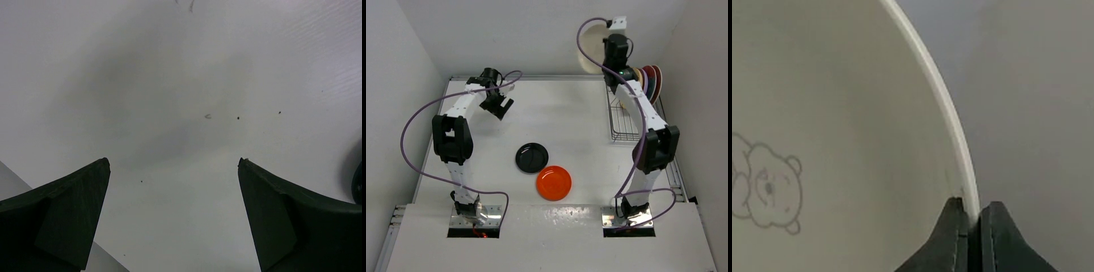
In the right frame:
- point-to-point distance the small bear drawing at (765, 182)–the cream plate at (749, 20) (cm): 5
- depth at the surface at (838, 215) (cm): 18
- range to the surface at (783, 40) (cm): 17
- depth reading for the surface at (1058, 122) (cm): 45
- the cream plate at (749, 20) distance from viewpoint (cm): 17
